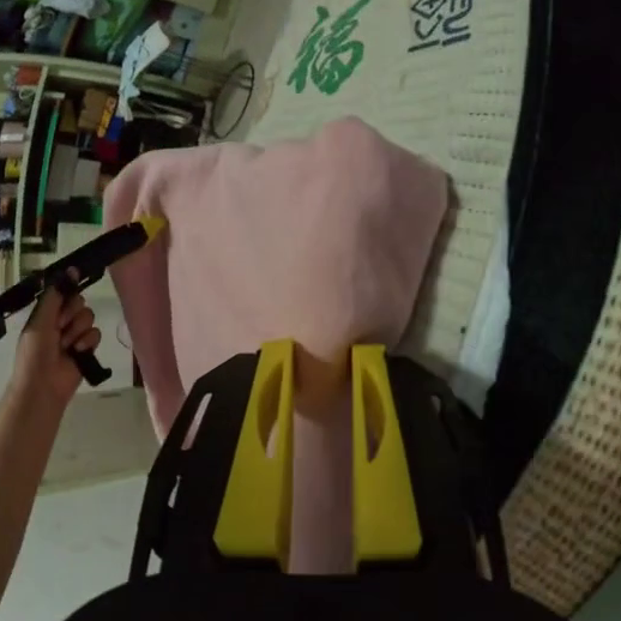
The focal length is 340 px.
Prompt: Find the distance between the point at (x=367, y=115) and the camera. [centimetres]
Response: 13.7 centimetres

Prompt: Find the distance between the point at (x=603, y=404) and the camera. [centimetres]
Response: 6.3 centimetres

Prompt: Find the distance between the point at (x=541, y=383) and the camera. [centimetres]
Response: 7.6 centimetres

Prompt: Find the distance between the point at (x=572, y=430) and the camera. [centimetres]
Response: 6.8 centimetres

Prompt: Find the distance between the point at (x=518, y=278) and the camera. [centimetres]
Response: 8.5 centimetres

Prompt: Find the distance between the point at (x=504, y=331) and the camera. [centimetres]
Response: 8.7 centimetres

